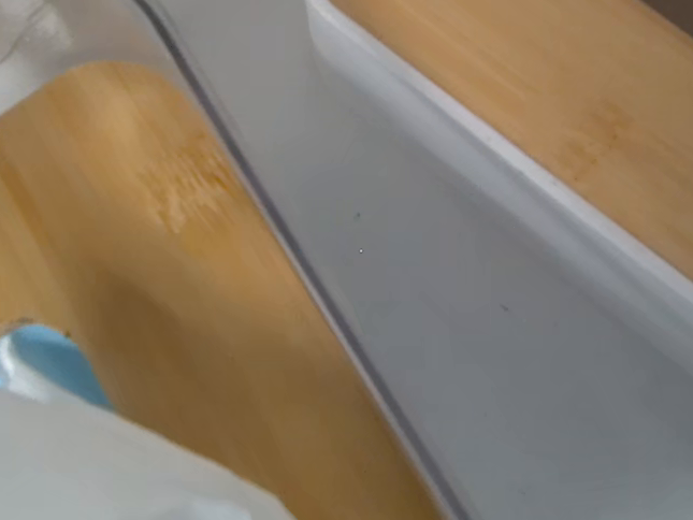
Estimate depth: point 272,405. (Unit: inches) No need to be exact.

Roughly 5 inches from the viewpoint.

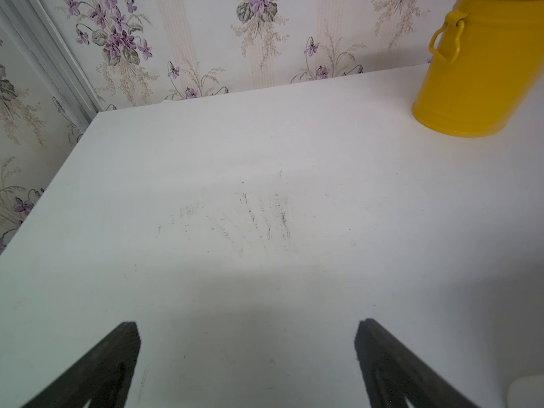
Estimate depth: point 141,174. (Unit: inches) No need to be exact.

Roughly 11 inches from the viewpoint.

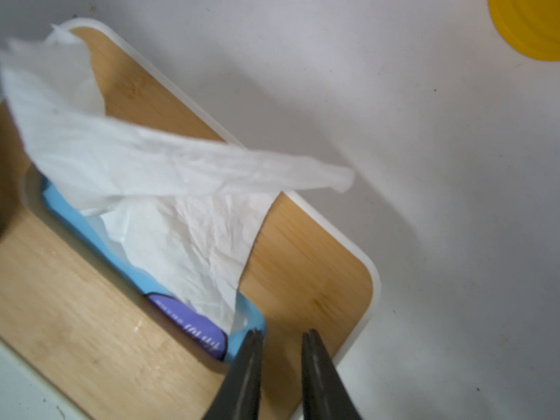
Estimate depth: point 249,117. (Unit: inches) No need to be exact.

Roughly 7 inches from the viewpoint.

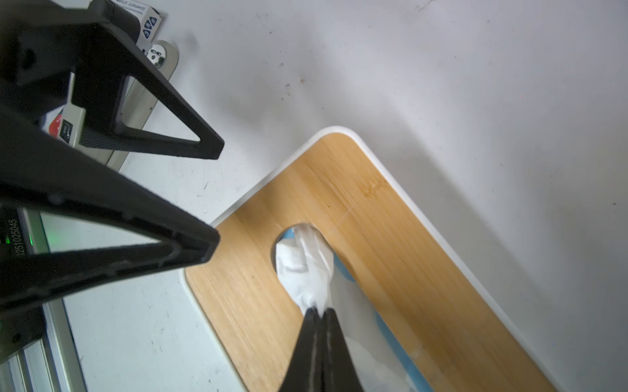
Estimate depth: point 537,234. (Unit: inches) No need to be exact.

Roughly 7 inches from the viewpoint.

